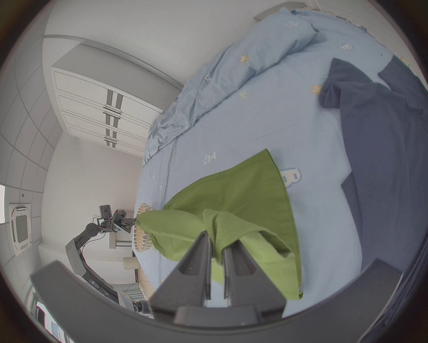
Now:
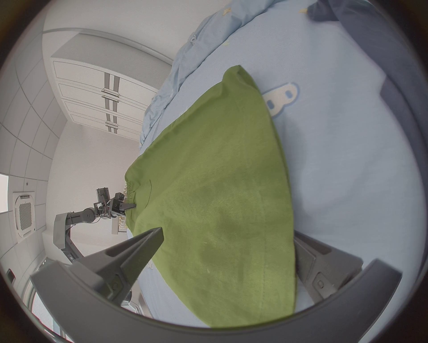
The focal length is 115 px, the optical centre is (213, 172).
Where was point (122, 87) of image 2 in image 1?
[124, 105]
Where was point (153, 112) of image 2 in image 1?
[162, 136]
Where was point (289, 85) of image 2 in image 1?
[296, 170]
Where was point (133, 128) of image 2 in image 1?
[132, 143]
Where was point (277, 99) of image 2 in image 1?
[288, 177]
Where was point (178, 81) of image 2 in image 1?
[194, 117]
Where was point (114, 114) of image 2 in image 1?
[114, 129]
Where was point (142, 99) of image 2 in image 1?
[144, 117]
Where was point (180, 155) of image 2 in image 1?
[223, 200]
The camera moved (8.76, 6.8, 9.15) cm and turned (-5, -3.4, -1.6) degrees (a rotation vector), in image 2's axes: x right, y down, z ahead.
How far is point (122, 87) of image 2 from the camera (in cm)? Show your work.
In image 1: (124, 105)
Lens distortion: too large to triangulate
Depth ≈ 86.2 cm
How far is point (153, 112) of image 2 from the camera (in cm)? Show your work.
In image 1: (162, 136)
Lens distortion: too large to triangulate
Depth ≈ 64.8 cm
